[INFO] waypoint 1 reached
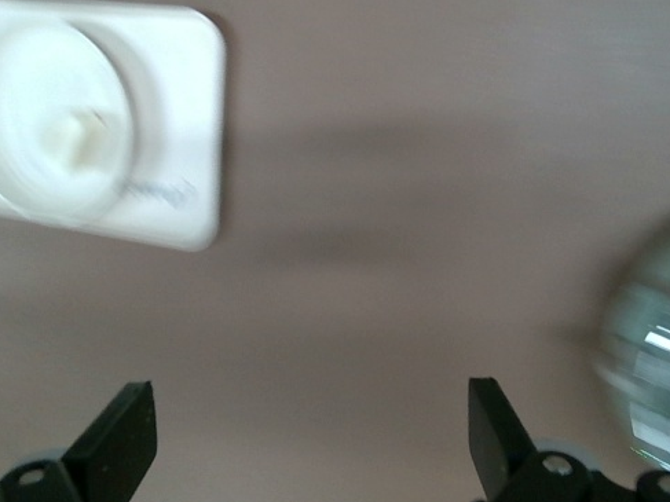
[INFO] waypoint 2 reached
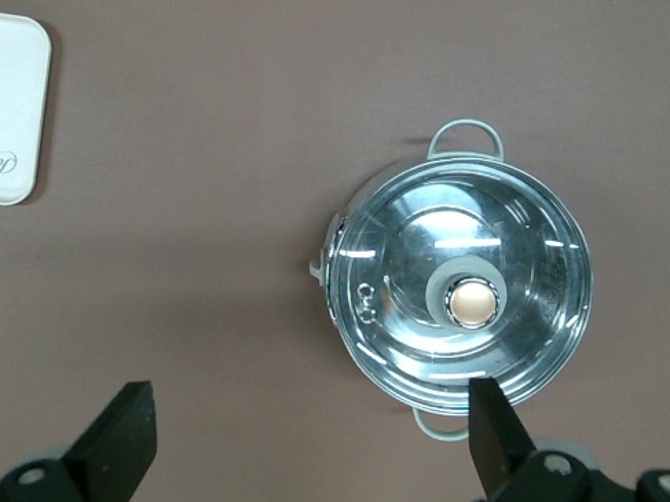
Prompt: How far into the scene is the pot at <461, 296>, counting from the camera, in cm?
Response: 44.2

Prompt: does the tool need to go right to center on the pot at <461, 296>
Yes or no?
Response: Yes.

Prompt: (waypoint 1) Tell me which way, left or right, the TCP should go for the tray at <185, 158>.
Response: left

